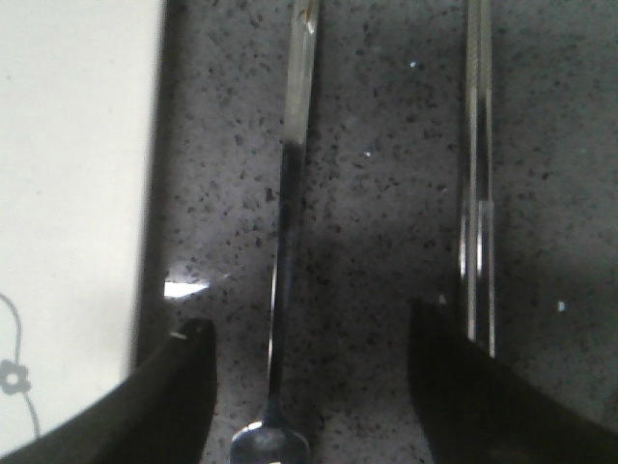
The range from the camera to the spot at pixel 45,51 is 14.9 centimetres.
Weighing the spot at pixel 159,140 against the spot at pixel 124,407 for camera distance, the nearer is the spot at pixel 124,407.
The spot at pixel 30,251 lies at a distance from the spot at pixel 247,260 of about 6.8 centimetres.
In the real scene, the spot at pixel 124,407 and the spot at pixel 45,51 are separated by 12.2 centimetres, point to point.
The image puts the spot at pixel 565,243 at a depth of 15.7 centimetres.
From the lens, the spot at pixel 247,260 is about 15.5 centimetres away.
